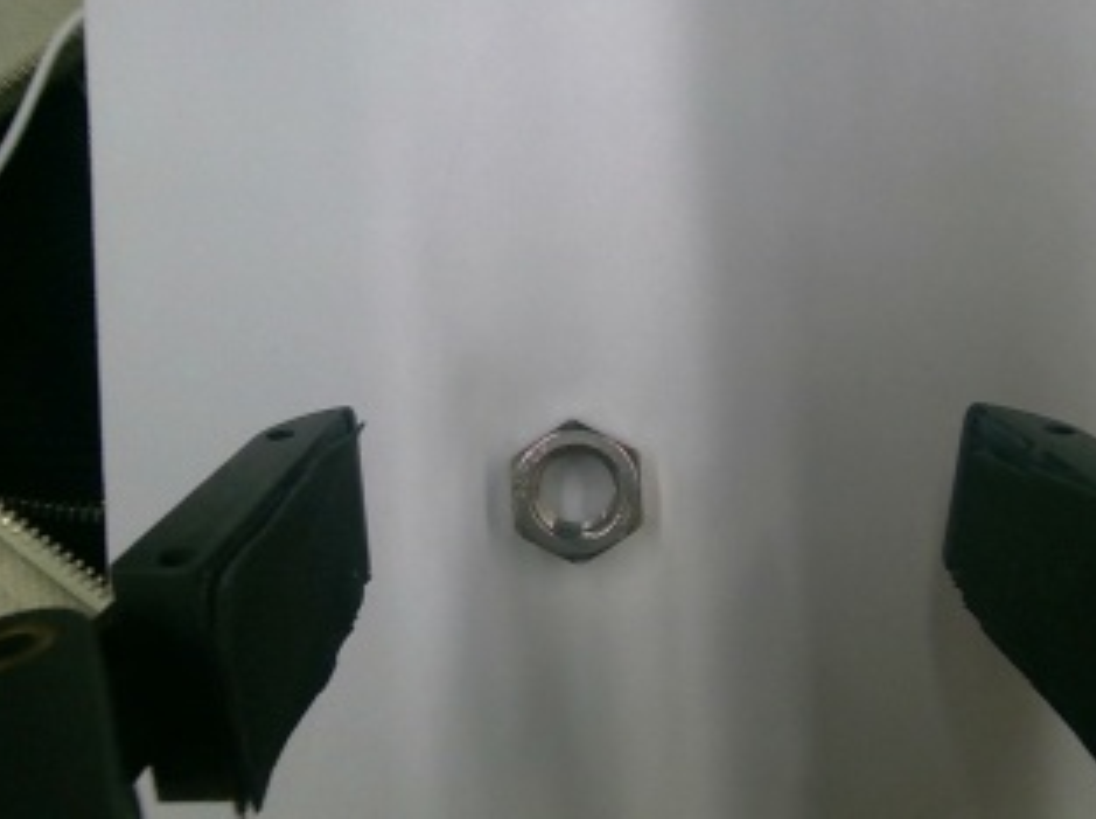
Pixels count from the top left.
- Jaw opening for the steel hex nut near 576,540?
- roughly 2.1cm
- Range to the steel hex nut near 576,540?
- roughly 12.9cm
